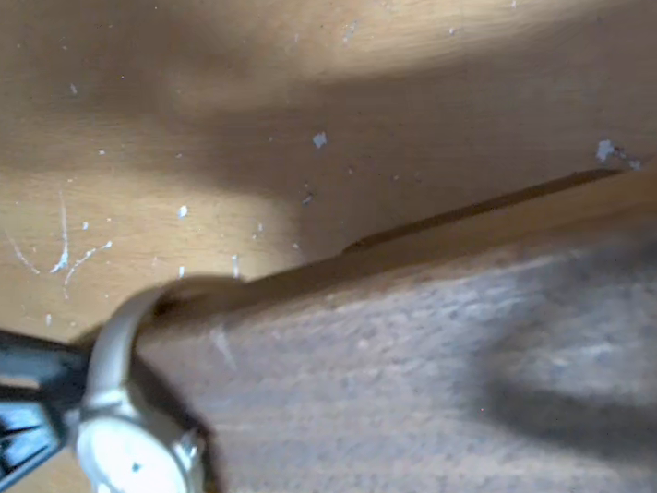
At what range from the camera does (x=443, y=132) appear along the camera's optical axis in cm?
20.0

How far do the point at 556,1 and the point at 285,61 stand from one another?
119 millimetres

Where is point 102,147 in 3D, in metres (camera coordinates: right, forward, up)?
(-0.110, 0.366, 0.050)

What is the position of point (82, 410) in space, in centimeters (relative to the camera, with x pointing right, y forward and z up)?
(-5.7, 18.2, -3.7)

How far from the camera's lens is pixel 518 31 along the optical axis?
0.17 metres

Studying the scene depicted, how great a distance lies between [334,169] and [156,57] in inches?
4.77

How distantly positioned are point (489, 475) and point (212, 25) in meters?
0.22

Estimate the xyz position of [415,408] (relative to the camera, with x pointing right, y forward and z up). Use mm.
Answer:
(17, 115, -27)

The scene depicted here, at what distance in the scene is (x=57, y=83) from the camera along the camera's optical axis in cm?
38.9

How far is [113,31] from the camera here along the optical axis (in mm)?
337

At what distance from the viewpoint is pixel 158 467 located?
17.4 cm

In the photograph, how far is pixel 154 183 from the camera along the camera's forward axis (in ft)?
1.10

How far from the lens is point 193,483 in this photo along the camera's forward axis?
17.2 cm

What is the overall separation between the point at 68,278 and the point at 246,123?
19.8 cm

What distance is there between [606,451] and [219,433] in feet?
0.33

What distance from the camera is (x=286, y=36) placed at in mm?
247

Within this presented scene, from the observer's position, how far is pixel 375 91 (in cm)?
21.8
